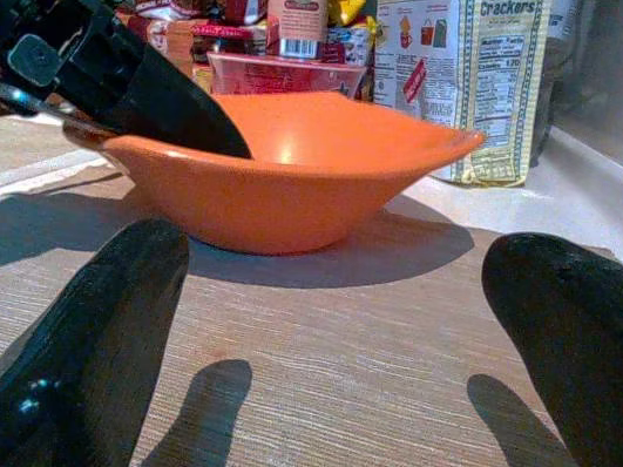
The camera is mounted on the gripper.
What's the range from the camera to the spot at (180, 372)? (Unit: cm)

13.8 cm

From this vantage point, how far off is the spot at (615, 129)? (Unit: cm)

35.7 cm

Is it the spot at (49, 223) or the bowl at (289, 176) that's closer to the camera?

the bowl at (289, 176)

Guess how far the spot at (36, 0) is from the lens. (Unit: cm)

14.9 cm

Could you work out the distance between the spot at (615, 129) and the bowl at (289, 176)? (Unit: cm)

31.9 cm

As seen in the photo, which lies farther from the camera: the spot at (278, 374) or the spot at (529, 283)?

the spot at (278, 374)

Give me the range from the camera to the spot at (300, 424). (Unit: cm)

12.5 cm

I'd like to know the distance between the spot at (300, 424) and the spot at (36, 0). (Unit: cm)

15.5 cm

